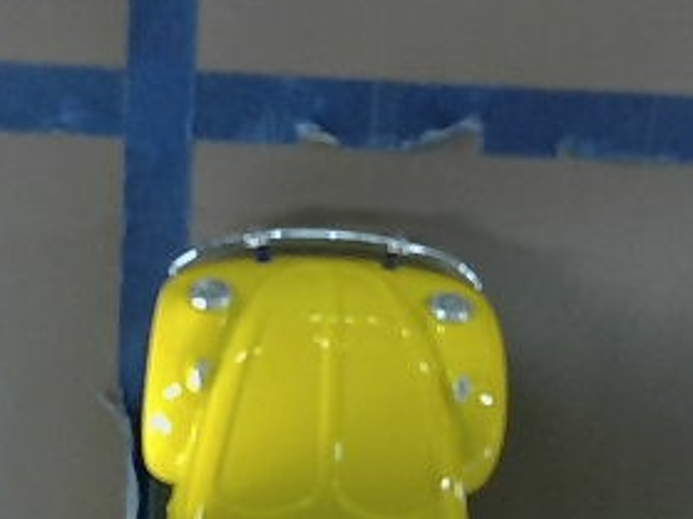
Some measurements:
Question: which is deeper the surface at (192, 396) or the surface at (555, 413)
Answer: The surface at (555, 413) is the farther one.

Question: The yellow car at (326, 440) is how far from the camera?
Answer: The depth is 14.4 centimeters.

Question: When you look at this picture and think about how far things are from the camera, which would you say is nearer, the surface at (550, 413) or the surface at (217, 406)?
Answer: The surface at (217, 406), by the look of it.

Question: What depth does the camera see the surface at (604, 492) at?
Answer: I'd estimate 18.0 centimeters.

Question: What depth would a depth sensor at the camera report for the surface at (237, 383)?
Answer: About 14.6 centimeters.

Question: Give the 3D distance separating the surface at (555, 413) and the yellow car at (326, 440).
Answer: About 4.7 centimeters.

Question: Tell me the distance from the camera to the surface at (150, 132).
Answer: 16.5 centimeters.

